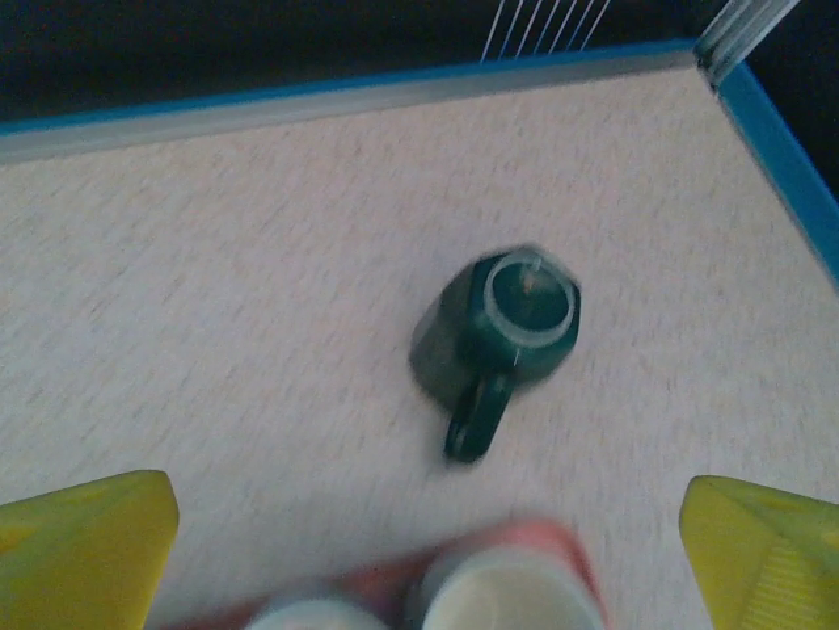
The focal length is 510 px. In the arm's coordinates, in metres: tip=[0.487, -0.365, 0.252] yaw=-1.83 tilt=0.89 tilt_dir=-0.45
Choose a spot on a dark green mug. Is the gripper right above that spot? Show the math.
Dark green mug: at (500, 328)
Spot straight below the gripper: (341, 517)
Error right in the image ≈ 0.062 m
Error up in the image ≈ 0.083 m
Image right, in the arm's axes = (cos(yaw), sin(yaw)) = (cos(-1.83), sin(-1.83)) = (-0.256, -0.967)
Image up, in the arm's axes = (-sin(yaw), cos(yaw)) = (0.967, -0.256)
Move = error right × image right + error up × image up = 0.062 × (-0.256, -0.967) + 0.083 × (0.967, -0.256) = (0.064, -0.081) m
Goal = tip + move = (0.487, -0.365) + (0.064, -0.081) = (0.551, -0.446) m
Length of the move = √(0.064² + (-0.081)²) = 0.103 m
Lined up (within 0.02 m)? 0.103 ≥ 0.02, so no
